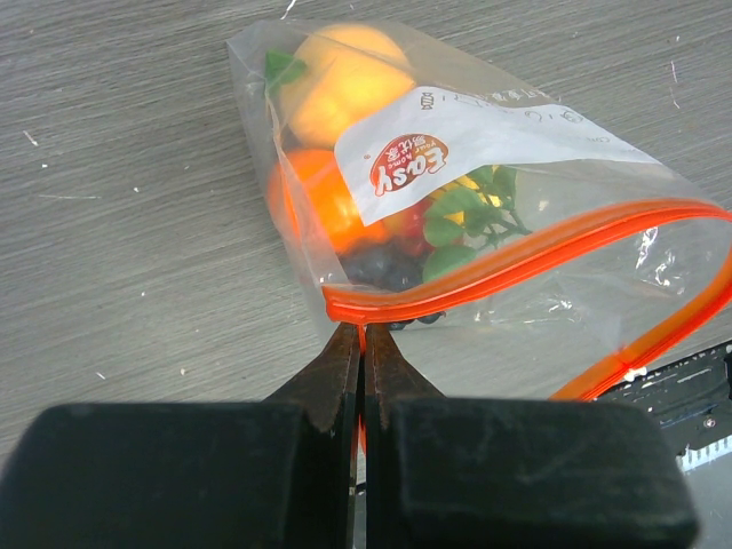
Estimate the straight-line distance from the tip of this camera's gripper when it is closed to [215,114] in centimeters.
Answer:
22.1

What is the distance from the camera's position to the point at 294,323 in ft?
1.133

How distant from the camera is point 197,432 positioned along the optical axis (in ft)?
0.109

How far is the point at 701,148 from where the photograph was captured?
0.387 metres

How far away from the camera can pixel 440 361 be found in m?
0.381

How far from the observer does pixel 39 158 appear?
28.5 centimetres

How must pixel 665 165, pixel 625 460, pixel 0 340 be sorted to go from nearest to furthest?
1. pixel 625 460
2. pixel 0 340
3. pixel 665 165

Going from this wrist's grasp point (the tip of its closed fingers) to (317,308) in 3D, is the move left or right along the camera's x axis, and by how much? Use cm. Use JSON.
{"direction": "left", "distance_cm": 3.5}

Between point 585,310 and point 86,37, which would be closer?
point 86,37

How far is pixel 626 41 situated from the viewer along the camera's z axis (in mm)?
351

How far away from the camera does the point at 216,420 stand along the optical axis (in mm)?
34

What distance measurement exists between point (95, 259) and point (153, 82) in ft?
0.409

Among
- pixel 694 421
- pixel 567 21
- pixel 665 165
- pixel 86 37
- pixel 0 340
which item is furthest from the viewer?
pixel 694 421

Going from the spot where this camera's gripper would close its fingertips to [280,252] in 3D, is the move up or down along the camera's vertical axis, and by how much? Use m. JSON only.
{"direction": "up", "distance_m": 0.035}

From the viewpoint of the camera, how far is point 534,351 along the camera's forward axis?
1.306 feet

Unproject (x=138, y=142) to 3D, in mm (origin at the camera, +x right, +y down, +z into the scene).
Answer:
(-151, -89, 295)

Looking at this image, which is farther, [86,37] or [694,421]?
[694,421]

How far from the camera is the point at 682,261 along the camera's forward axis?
16.12 inches

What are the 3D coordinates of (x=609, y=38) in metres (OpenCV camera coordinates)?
(0.190, -0.187, 0.347)

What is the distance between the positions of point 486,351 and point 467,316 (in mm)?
38

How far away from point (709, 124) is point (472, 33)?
0.231 metres

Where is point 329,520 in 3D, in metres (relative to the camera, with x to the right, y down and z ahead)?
(-0.005, 0.035, 0.064)

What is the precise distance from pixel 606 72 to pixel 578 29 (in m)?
0.042

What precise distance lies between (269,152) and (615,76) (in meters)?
0.282

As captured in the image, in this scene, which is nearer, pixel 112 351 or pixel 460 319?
pixel 112 351

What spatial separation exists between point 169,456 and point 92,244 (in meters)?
0.323

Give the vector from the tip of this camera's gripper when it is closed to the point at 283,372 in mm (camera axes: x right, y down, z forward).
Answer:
(-63, 58, 204)
